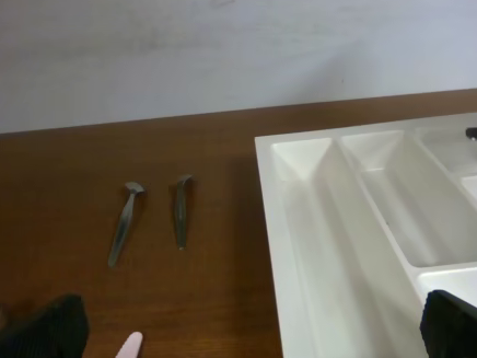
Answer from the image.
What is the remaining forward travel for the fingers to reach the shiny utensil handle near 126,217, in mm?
About 270 mm.

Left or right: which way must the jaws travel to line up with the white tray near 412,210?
Right.

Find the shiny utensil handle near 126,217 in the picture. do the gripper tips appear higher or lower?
Lower.

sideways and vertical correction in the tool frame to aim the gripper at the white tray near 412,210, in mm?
Right by 161 mm, then down by 112 mm.

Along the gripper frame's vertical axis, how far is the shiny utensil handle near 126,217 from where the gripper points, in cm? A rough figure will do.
Down by 13 cm.

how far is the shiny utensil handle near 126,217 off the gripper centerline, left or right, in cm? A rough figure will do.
Left by 15 cm.

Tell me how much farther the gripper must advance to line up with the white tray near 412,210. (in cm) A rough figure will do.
About 25 cm.

